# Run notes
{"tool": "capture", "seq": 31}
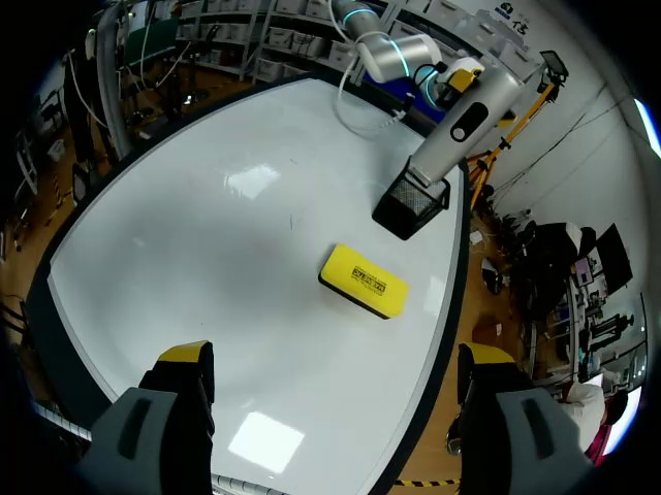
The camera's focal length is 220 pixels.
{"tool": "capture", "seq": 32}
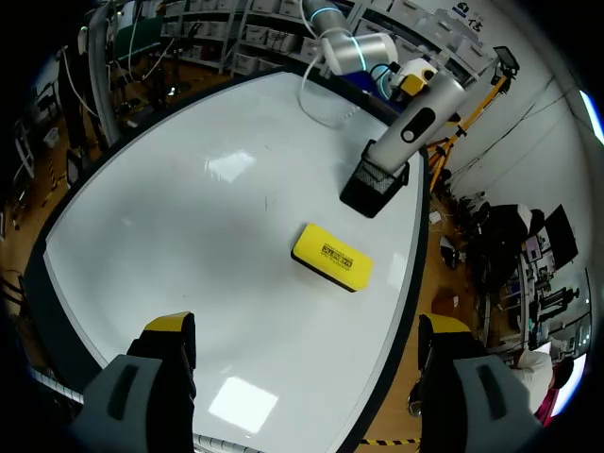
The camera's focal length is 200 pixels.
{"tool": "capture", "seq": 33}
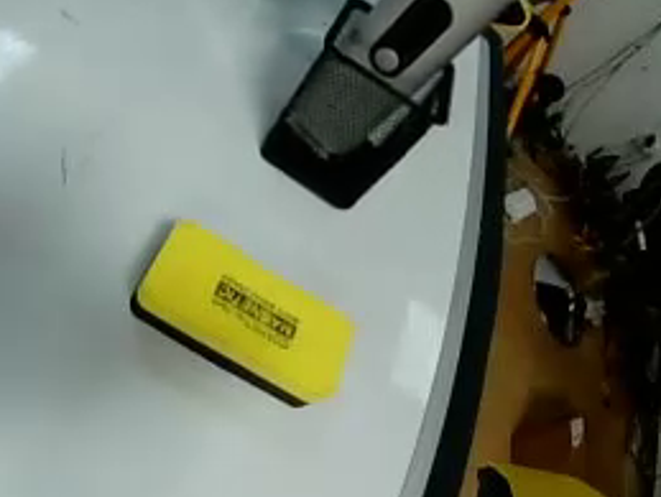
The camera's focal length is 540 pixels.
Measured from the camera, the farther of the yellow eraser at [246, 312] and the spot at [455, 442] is the spot at [455, 442].
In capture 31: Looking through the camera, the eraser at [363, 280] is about 27 cm away.
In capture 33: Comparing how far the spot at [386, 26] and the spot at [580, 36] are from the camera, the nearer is the spot at [386, 26].
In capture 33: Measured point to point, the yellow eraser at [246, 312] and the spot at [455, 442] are 17 cm apart.
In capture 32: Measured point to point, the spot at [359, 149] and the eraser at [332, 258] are 30 cm apart.
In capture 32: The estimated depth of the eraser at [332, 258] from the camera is 27 cm.
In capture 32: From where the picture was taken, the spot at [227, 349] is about 19 cm away.
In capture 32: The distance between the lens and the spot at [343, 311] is 25 cm.
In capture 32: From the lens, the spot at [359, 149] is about 43 cm away.
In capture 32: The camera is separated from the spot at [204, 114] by 33 cm.
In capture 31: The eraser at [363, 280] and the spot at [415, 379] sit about 15 cm from each other.
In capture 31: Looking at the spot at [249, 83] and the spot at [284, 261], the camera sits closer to the spot at [284, 261].
